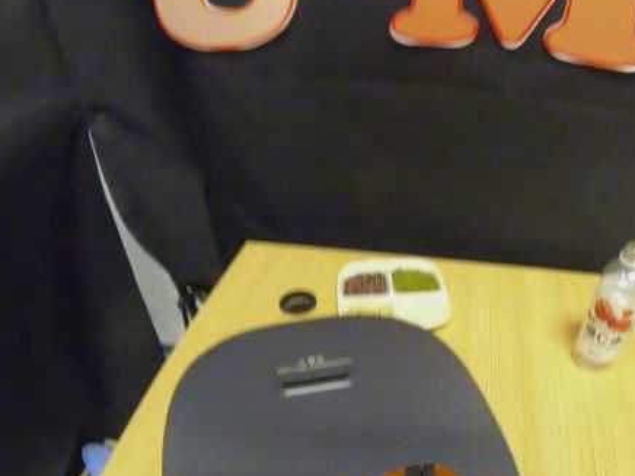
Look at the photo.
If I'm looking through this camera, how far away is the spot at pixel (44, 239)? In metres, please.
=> I'd say 0.852 metres.
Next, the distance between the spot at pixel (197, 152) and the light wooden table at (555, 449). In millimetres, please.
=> Around 824 millimetres.
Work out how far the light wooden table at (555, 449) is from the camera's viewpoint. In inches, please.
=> Roughly 16.7 inches.
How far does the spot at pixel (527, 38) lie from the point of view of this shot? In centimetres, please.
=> 53.0 centimetres from the camera.
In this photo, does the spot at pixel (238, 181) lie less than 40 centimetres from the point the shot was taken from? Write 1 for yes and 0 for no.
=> 0
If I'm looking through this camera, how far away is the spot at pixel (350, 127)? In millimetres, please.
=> Roughly 717 millimetres.
